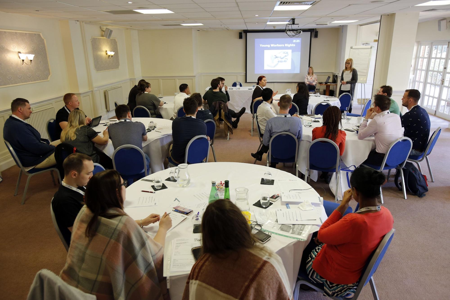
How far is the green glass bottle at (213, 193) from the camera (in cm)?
231.4
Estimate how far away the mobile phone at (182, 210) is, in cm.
227.9
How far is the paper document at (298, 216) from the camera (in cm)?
218.4
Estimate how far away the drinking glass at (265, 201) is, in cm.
236.7
